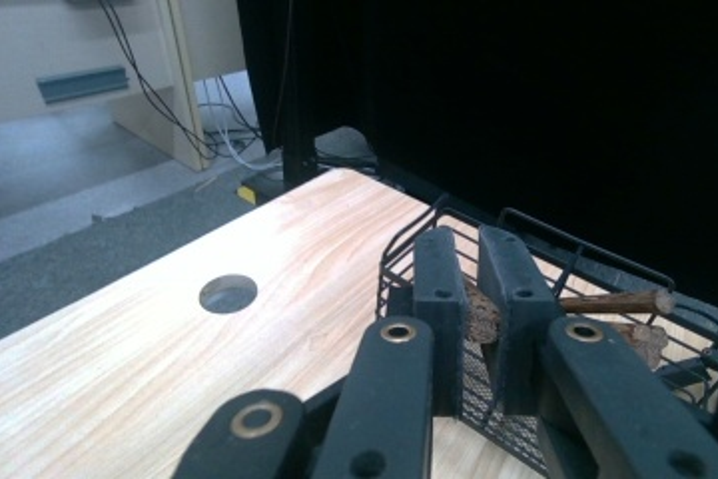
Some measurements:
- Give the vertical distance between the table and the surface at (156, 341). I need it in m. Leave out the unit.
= 0.000
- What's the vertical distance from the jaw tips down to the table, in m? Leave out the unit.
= 0.228
